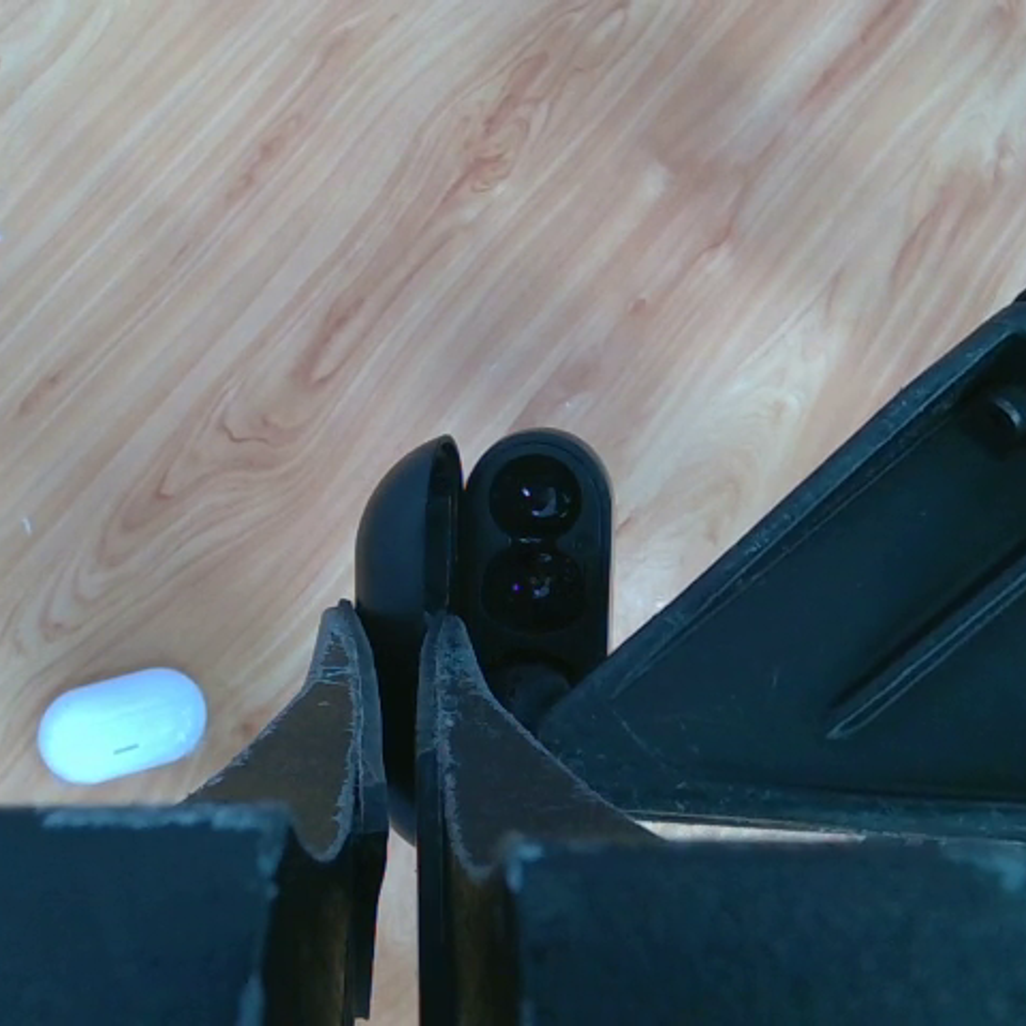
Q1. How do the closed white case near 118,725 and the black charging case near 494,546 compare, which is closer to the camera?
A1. black charging case

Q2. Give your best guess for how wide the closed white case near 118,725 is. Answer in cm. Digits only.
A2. 3.9

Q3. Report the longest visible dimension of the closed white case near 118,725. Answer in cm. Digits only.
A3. 6.8

